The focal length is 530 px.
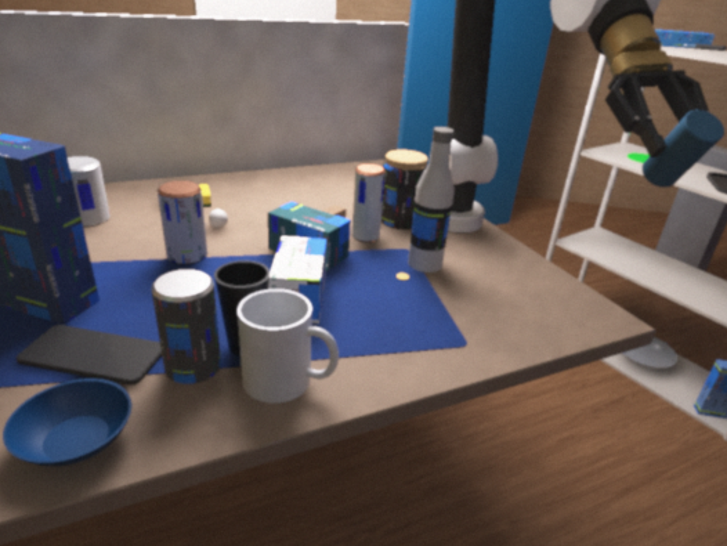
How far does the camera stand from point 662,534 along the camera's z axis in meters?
1.198

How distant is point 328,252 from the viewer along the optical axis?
2.831 feet

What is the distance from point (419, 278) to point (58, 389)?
0.534 meters

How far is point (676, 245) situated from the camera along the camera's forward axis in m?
2.209

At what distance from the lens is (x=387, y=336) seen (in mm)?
731

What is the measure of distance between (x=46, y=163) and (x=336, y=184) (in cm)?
69.0

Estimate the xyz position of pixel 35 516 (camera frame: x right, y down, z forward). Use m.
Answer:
(-0.293, 0.217, 0.470)

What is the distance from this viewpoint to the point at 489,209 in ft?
8.545

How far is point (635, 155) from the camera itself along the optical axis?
1.627 metres

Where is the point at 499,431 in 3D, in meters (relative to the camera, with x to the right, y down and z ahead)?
(0.372, 0.434, 1.444)

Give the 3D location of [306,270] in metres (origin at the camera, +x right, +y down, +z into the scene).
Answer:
(-0.079, -0.004, 0.735)

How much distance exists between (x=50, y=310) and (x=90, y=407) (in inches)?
7.97

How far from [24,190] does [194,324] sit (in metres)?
0.259

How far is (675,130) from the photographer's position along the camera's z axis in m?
0.566

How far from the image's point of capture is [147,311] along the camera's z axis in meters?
0.747

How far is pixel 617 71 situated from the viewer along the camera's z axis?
24.75 inches

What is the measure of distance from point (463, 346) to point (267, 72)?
31.68 inches

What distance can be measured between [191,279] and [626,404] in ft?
4.705
